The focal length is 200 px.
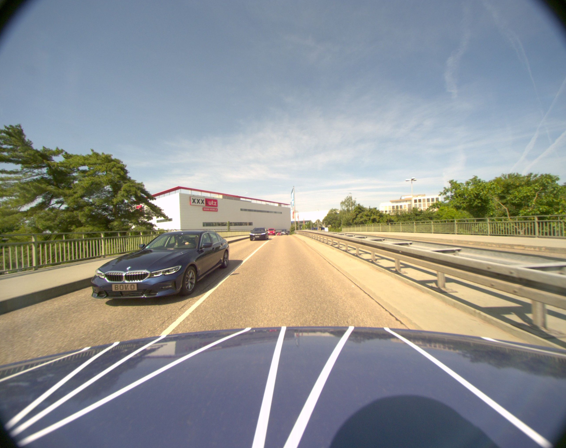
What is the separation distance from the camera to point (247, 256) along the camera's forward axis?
10806 mm

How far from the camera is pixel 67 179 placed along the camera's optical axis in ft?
52.0

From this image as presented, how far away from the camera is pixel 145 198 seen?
771 inches

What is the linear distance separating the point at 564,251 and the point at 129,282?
46.4ft

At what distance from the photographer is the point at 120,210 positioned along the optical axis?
18.3 m

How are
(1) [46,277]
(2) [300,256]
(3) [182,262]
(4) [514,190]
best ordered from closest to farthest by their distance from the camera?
(3) [182,262], (1) [46,277], (2) [300,256], (4) [514,190]

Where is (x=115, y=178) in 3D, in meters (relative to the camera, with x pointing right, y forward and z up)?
(-13.09, 15.78, 3.52)

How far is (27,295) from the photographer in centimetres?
454

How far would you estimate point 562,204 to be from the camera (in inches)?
604

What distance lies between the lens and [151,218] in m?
17.0

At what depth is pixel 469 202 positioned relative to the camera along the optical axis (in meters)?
18.4

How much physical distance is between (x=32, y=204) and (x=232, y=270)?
20440mm

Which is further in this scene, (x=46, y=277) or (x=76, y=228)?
(x=76, y=228)

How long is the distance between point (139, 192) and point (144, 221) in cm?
352

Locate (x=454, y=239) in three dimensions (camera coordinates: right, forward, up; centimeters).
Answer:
(1114, 1287, -102)

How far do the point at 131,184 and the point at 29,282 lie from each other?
12755mm

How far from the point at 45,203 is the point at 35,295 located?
1902cm

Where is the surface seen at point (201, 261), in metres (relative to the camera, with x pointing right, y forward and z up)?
(-2.18, 5.35, -0.99)

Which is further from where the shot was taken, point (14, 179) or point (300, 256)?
point (14, 179)

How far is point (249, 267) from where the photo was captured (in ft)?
26.3

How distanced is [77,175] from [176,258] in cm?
1892

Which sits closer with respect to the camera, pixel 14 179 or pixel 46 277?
pixel 46 277

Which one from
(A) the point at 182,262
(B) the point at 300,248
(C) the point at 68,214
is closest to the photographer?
(A) the point at 182,262
